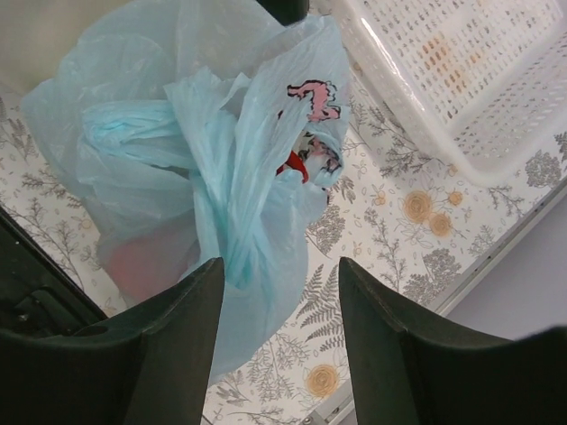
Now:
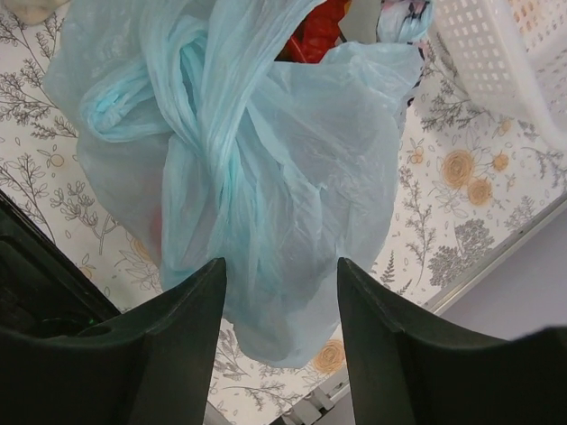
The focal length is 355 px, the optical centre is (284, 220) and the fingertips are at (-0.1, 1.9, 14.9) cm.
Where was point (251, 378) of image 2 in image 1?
[252, 404]
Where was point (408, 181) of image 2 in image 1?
[375, 220]
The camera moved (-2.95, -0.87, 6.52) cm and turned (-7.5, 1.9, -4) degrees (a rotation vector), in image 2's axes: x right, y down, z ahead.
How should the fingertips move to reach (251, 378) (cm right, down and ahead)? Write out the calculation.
Same point in image 1: (252, 404)
Lens distortion: small
Without the rotation = (252, 404) rotated by (7.5, -1.9, 4) degrees = (232, 346)
Disparity in y = 346 - 378 = -32 px
Pixels from centre = 346 - 220 = 126 px
Depth = (focal length × move down - pixels from centre × move ahead) / disparity = (355 × (-0.87) - 126 × 6.52) / (-32) = (-308.85 - 821.52) / (-32) = -1130.37 / (-32) = 35.3 cm
Right of the camera = (x - centre x) × depth / focal length = (251 - 284) × 35.3 / 355 = -3.3 cm
Down from the camera = (y - centre y) × depth / focal length = (378 - 220) × 35.3 / 355 = 15.7 cm
From the fingertips = (right, down, depth) - fingertips = (-3.3, 15.7, 35.3) - (-0.1, 1.9, 14.9) = (-3.2, 13.8, 20.4) cm
Between the fingers? no
